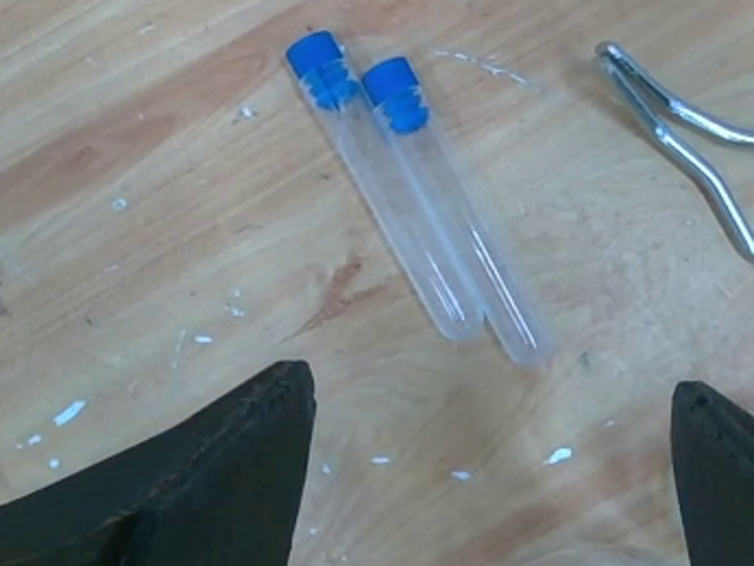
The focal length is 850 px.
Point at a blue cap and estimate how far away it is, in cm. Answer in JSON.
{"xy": [395, 85], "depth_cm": 21.1}
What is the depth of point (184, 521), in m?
0.09
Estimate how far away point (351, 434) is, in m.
0.22
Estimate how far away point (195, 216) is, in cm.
21.6
